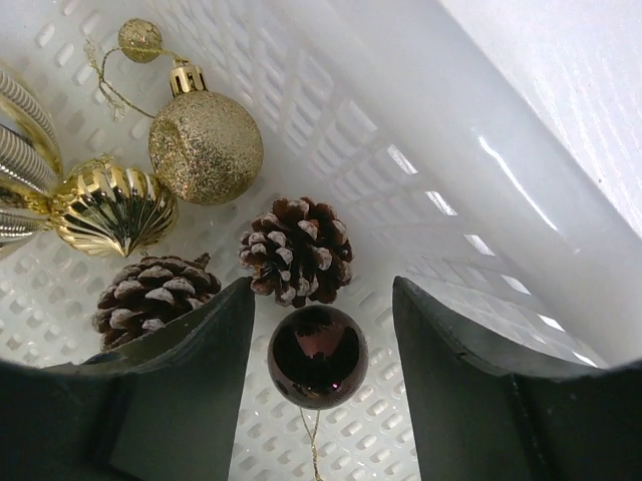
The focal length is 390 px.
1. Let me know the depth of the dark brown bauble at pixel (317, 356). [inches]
That's 5.3 in.
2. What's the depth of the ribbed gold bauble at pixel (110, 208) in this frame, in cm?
Approximately 12.7 cm.
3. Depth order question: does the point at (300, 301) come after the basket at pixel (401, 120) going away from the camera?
yes
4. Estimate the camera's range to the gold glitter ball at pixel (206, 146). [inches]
I'd estimate 4.8 in.
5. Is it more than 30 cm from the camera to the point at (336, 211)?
no
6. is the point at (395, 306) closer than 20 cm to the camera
yes
